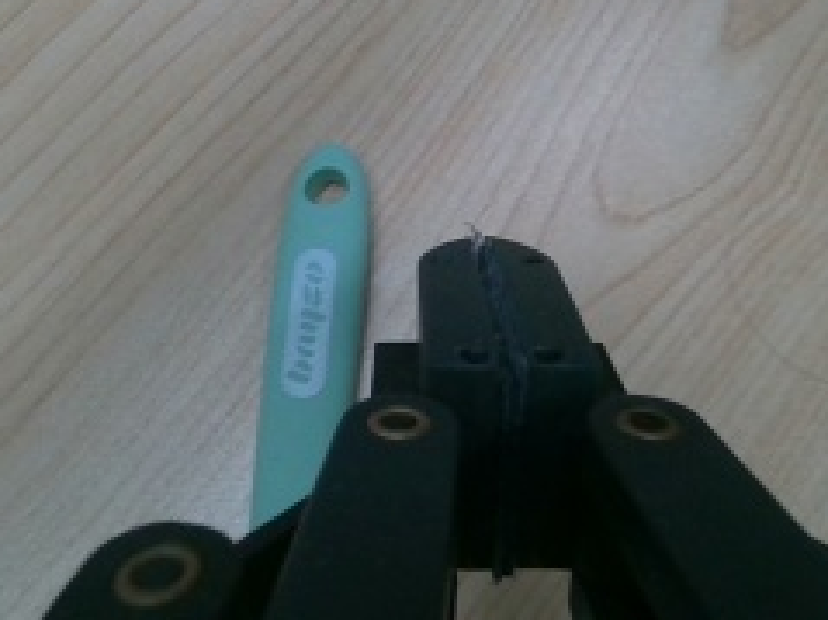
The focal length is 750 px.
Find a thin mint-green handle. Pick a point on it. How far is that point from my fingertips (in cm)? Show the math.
Where the fingertips would meet: at (466, 310), depth ≈ 11.4 cm
Thin mint-green handle: at (323, 268), depth ≈ 12.3 cm
Forward = object depth - fingertip depth = 12.3 - 11.4 = 0.9 cm
Right of the fingertips ≈ -2.2 cm
Down from the fingertips ≈ -0.6 cm
Distance = √(forward² + right² + down²) = √(0.9² + (-2.2)² + (-0.6)²) = 2.5 cm
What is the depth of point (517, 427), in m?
0.079
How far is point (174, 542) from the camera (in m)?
0.061
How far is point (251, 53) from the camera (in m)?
0.147
